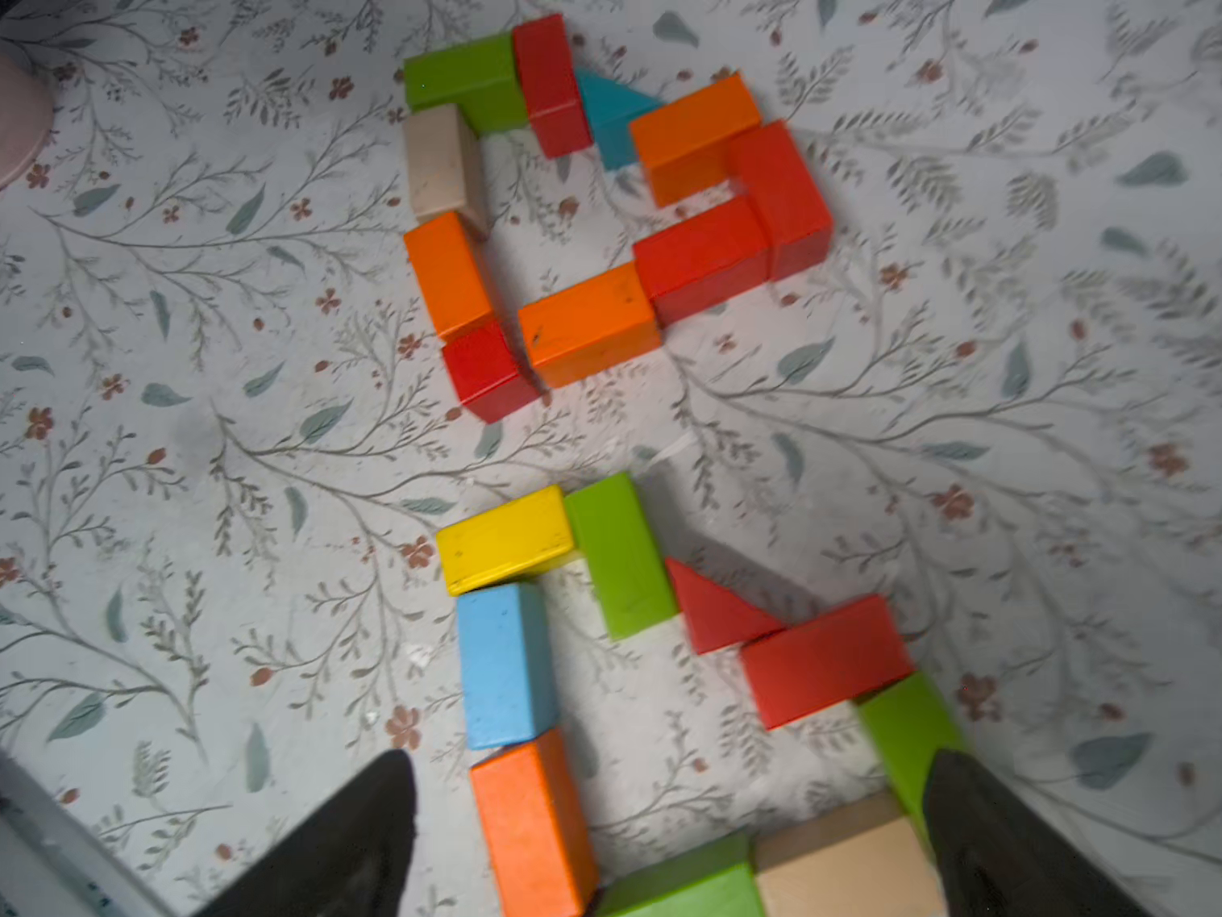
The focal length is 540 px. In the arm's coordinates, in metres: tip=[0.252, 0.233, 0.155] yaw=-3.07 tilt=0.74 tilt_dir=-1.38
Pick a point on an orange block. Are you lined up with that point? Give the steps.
Orange block: pixel (523, 784)
Going straight down, the gripper lands at: (717, 695)
Offset right in the picture ≈ -0.074 m
Offset up in the picture ≈ -0.030 m
Picture right, in the arm's axes = (cos(yaw), sin(yaw)) = (cos(-3.07), sin(-3.07)) = (-0.997, -0.072)
Picture up, in the arm's axes = (-sin(yaw), cos(yaw)) = (0.072, -0.997)
Move = offset right * picture right + offset up * picture up = -0.074 * (-0.997, -0.072) + (-0.030) * (0.072, -0.997) = (0.072, 0.035) m
New position = tip + move = (0.252, 0.233) + (0.072, 0.035) = (0.324, 0.268) m
Distance to move = sqrt(0.072^2 + 0.035^2) = 0.080 m
Lined up (within 0.02 m)? 0.080 >= 0.02, so no
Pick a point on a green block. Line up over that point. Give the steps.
Green block: pixel (615, 539)
Going straight down, the gripper lands at: (717, 695)
Offset right in the picture ≈ -0.040 m
Offset up in the picture ≈ 0.059 m
Picture right, in the arm's axes = (cos(yaw), sin(yaw)) = (cos(-3.07), sin(-3.07)) = (-0.997, -0.072)
Picture up, in the arm's axes = (-sin(yaw), cos(yaw)) = (0.072, -0.997)
Move = offset right * picture right + offset up * picture up = -0.040 * (-0.997, -0.072) + 0.059 * (0.072, -0.997) = (0.044, -0.056) m
New position = tip + move = (0.252, 0.233) + (0.044, -0.056) = (0.296, 0.177) m
Distance to move = sqrt(0.044^2 + (-0.056)^2) = 0.071 m
Lined up before moving (within 0.02 m)? 0.071 >= 0.02, so no
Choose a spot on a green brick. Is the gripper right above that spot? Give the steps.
Green brick: pixel (464, 75)
Going straight down, the gripper lands at: (717, 695)
Offset right in the picture ≈ -0.130 m
Offset up in the picture ≈ 0.291 m
Picture right, in the arm's axes = (cos(yaw), sin(yaw)) = (cos(-3.07), sin(-3.07)) = (-0.997, -0.072)
Picture up, in the arm's axes = (-sin(yaw), cos(yaw)) = (0.072, -0.997)
Move = offset right * picture right + offset up * picture up = -0.130 * (-0.997, -0.072) + 0.291 * (0.072, -0.997) = (0.151, -0.281) m
New position = tip + move = (0.252, 0.233) + (0.151, -0.281) = (0.403, -0.048) m
Distance to move = sqrt(0.151^2 + (-0.281)^2) = 0.319 m
Lined up (within 0.02 m)? 0.319 >= 0.02, so no
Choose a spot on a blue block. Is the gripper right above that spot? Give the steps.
Blue block: pixel (502, 616)
Going straight down, the gripper lands at: (717, 695)
Offset right in the picture ≈ -0.087 m
Offset up in the picture ≈ 0.029 m
Picture right, in the arm's axes = (cos(yaw), sin(yaw)) = (cos(-3.07), sin(-3.07)) = (-0.997, -0.072)
Picture up, in the arm's axes = (-sin(yaw), cos(yaw)) = (0.072, -0.997)
Move = offset right * picture right + offset up * picture up = -0.087 * (-0.997, -0.072) + 0.029 * (0.072, -0.997) = (0.089, -0.023) m
New position = tip + move = (0.252, 0.233) + (0.089, -0.023) = (0.341, 0.210) m
Distance to move = sqrt(0.089^2 + (-0.023)^2) = 0.092 m
Lined up (within 0.02 m)? 0.092 >= 0.02, so no
